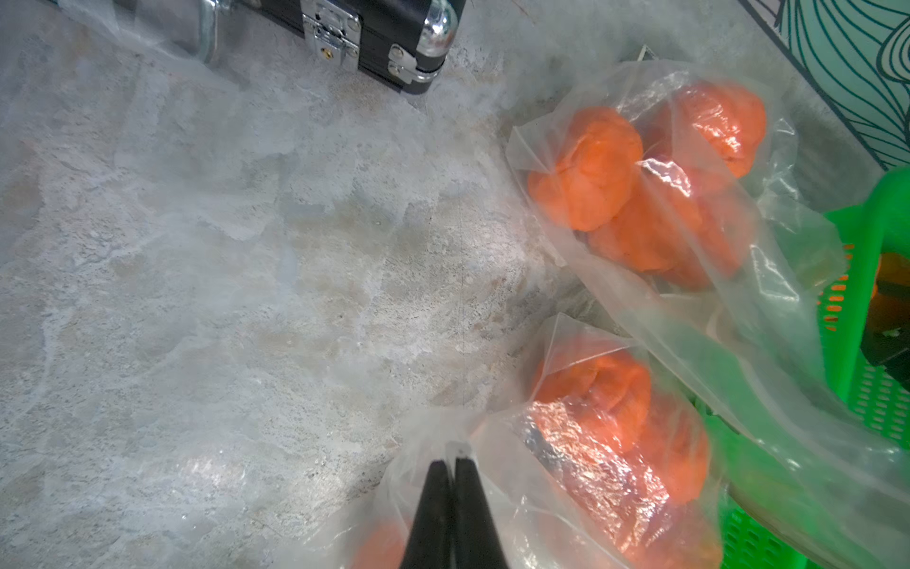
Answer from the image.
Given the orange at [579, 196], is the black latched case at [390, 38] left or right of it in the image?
left
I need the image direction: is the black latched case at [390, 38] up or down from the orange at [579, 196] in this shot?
up
